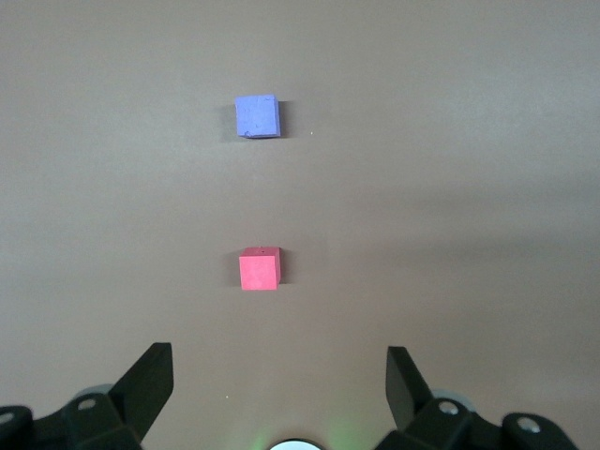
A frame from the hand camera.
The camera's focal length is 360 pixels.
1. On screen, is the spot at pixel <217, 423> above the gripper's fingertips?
No.
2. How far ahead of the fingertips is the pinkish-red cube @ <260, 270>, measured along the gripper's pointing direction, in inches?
17.1 inches.
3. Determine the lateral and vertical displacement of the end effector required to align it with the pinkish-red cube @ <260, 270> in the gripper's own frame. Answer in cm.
6.1 centimetres to the left, 4.4 centimetres down.
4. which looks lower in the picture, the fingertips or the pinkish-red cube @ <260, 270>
The fingertips.
